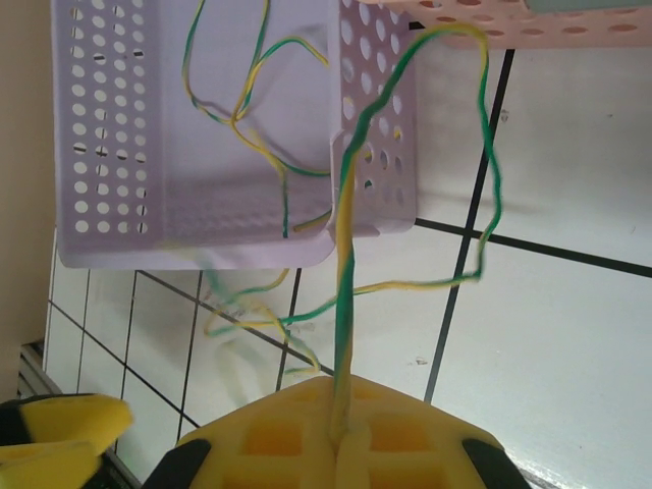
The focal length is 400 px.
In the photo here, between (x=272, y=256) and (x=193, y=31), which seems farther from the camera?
(x=193, y=31)

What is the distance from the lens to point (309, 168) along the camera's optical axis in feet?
0.833

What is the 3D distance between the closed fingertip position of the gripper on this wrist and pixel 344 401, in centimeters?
1.9

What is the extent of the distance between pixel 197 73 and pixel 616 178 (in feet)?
0.966

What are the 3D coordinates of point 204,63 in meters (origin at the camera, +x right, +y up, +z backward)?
(-0.095, 0.145, -0.314)

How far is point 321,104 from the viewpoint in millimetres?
247

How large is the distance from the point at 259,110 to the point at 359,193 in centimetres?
15.3

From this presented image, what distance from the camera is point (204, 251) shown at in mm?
182

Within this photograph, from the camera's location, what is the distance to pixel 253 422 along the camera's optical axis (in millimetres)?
70

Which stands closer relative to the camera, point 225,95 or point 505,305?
point 505,305

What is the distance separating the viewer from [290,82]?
0.261m

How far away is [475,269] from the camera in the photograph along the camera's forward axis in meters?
0.192

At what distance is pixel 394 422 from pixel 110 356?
0.430m

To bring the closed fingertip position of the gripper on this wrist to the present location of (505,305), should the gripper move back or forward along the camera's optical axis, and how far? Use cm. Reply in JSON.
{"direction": "forward", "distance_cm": 9.1}

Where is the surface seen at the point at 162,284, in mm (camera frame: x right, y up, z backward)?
(-145, -32, -357)

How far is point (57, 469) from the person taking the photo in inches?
7.00

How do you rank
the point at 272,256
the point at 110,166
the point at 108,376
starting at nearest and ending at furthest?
the point at 272,256
the point at 110,166
the point at 108,376

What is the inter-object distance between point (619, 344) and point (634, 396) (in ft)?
0.066

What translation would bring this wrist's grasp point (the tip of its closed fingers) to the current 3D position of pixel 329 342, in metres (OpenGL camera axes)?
(0.000, -0.023, -0.152)

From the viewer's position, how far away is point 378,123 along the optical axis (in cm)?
17.5

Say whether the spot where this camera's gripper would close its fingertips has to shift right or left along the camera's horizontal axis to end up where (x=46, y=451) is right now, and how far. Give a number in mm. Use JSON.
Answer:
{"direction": "left", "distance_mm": 128}

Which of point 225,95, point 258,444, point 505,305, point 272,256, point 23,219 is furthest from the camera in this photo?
point 23,219

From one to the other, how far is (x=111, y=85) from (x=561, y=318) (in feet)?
1.172

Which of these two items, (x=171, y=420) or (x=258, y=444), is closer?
(x=258, y=444)

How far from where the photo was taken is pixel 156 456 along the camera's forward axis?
1.204ft

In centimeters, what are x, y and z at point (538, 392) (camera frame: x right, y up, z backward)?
(9.4, -6.3, -17.6)

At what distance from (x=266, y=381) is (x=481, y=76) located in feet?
0.742
